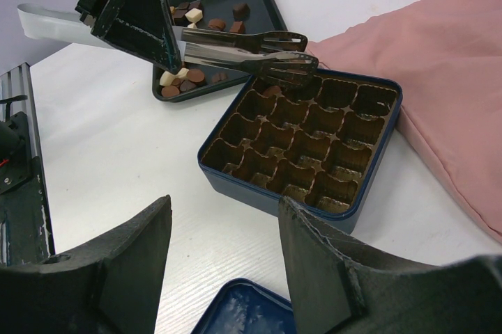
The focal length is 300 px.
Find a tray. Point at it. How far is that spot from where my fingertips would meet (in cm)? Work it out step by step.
Where the fingertips would meet: pixel (224, 202), depth: about 15.0 cm
Tray: pixel (295, 144), depth: about 34.9 cm
Ahead = object depth - fingertip depth = 34.9 - 15.0 = 19.9 cm
Right of the fingertips: about 8.0 cm
Down from the fingertips: about -4.4 cm
Straight-line distance = sqrt(ahead^2 + right^2 + down^2) = sqrt(19.9^2 + 8.0^2 + (-4.4)^2) = 21.9 cm
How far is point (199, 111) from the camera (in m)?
0.475
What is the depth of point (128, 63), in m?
0.608
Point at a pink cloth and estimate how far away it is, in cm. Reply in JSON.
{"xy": [443, 45], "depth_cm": 37.2}
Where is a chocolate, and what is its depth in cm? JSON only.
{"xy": [238, 17], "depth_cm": 58.5}
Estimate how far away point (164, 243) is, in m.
0.127
